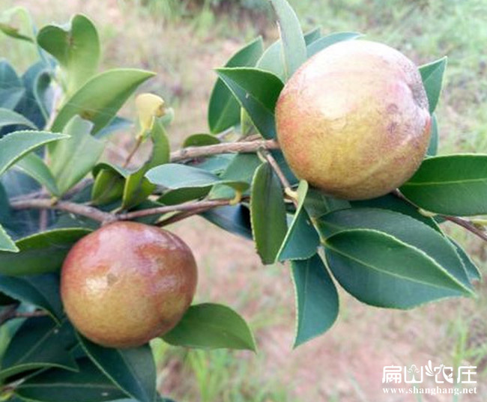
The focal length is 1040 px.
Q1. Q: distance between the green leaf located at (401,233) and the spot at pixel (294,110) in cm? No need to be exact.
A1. 5 centimeters

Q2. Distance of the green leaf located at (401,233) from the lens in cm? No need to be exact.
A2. 33 centimeters

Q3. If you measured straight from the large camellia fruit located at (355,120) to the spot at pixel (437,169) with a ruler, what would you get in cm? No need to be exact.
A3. 5 centimeters

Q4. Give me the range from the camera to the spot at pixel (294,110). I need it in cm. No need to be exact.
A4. 32 centimeters

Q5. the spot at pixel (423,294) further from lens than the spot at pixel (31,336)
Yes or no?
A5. no

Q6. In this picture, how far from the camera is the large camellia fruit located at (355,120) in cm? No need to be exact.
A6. 31 centimeters

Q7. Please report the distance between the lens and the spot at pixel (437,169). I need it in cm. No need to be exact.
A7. 35 centimeters

